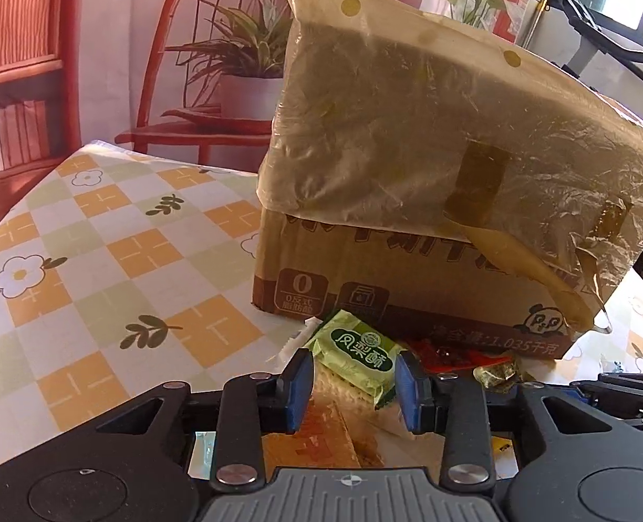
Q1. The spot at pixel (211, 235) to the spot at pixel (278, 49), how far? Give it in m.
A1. 0.436 m.

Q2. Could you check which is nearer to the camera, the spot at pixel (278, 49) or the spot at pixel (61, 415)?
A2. The spot at pixel (61, 415).

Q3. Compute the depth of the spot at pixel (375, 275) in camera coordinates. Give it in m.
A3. 0.272 m.

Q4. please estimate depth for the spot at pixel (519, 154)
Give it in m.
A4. 0.205 m.

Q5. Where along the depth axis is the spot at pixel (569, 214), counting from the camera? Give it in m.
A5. 0.225 m.

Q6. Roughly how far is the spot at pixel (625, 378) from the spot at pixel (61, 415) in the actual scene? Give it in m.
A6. 0.374 m.

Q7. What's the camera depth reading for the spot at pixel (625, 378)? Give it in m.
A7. 0.197 m.

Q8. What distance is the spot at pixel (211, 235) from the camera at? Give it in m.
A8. 0.375 m.

